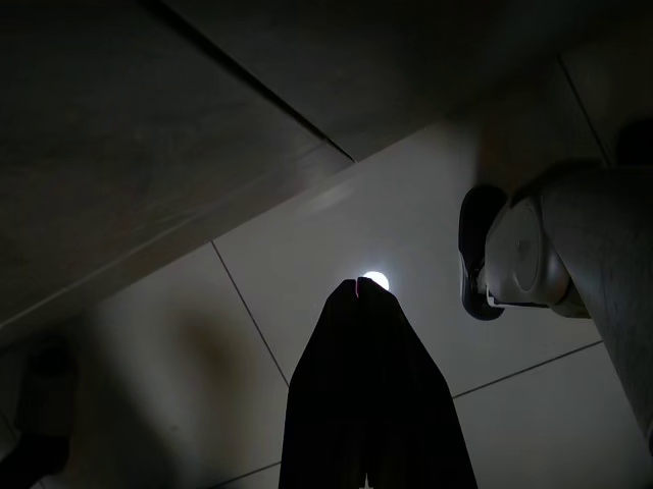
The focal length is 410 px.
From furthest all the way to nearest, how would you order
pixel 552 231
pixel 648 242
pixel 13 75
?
pixel 552 231 > pixel 648 242 > pixel 13 75

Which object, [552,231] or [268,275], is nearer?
[552,231]

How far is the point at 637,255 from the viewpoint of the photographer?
0.516 feet

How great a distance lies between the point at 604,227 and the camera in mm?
183

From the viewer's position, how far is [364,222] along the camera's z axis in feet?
2.062

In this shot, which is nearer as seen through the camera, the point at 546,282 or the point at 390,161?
the point at 546,282

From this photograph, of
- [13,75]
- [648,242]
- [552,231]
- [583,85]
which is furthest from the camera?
[583,85]

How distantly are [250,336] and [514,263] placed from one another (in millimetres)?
498

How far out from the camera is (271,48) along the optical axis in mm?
118

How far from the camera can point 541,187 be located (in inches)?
10.35

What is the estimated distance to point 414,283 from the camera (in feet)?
2.068

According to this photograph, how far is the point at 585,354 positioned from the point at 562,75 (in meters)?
0.405

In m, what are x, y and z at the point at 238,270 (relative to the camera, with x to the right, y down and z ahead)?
(-0.148, 0.041, 0.681)

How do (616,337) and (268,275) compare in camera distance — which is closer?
(616,337)

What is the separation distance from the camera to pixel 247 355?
70.6 centimetres

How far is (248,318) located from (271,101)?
1.867 feet

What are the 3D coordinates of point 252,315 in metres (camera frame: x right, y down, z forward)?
(-0.126, 0.118, 0.690)

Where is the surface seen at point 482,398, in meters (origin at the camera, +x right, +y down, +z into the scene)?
(0.247, 0.243, 0.641)

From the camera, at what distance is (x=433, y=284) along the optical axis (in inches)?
24.64

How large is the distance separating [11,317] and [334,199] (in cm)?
42.2

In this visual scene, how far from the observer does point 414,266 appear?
2.054 feet

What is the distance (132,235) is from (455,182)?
45.7cm

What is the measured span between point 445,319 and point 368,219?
19.6 cm
